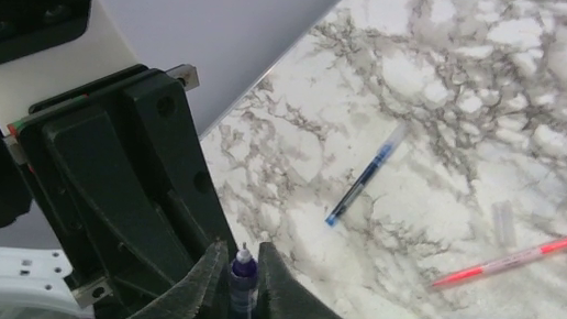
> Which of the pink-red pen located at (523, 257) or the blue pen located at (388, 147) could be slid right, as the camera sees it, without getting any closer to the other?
the pink-red pen
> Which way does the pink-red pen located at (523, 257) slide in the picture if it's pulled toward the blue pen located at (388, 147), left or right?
left
